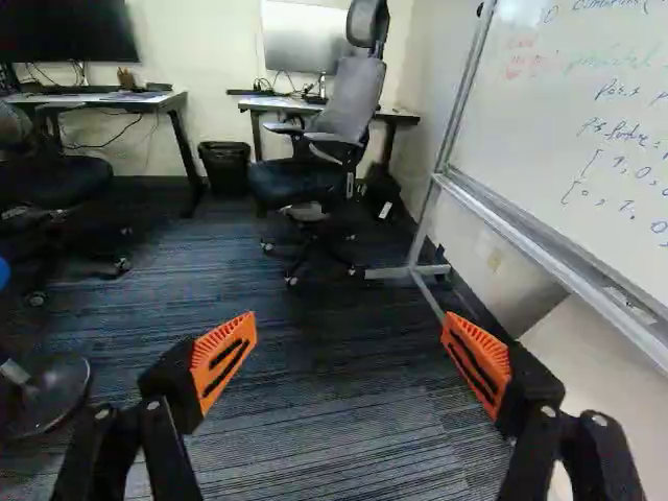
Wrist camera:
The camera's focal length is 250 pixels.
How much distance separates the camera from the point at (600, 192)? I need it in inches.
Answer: 20.8
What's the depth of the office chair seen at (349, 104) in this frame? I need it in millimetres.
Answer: 1143
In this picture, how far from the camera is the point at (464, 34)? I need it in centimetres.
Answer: 129.1
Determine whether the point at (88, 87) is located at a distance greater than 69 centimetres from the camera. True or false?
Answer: true
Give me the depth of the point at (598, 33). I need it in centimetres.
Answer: 49.2
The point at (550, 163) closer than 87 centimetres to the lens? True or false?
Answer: true
